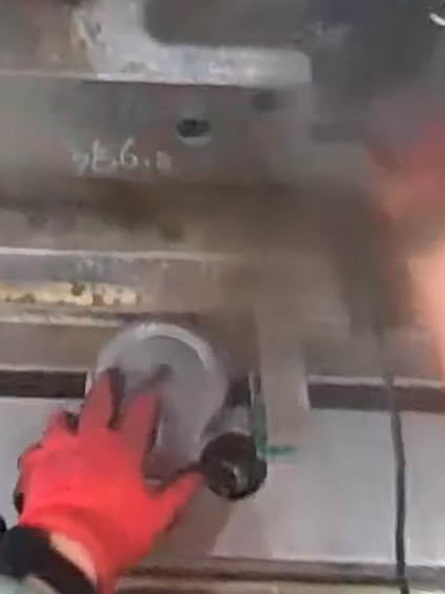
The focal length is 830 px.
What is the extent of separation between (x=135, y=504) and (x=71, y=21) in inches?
11.53

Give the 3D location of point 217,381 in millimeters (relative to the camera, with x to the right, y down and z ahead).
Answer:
(-5, 65, 642)

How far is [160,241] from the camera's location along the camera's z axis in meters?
0.582

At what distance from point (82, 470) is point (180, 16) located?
0.286 m

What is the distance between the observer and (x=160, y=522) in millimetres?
512

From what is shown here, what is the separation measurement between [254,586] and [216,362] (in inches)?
7.07

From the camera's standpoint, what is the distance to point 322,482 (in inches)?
26.48

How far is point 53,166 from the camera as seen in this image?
54.9 cm

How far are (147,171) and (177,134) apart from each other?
0.039 meters

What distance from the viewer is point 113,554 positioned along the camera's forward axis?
48.0 centimetres

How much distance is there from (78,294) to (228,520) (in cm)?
21.4

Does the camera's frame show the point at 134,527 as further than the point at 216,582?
No

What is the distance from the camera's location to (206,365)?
2.094ft

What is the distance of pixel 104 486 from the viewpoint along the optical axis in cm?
51.3

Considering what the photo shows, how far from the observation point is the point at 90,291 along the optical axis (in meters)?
0.663

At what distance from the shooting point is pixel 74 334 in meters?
0.688

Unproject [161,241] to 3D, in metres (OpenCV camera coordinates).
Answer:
(-0.044, -0.039, 0.582)

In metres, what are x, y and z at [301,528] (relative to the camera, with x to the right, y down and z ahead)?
(0.061, 0.184, 0.670)

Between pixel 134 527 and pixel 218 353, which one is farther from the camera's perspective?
pixel 218 353

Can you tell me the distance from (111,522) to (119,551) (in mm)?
19
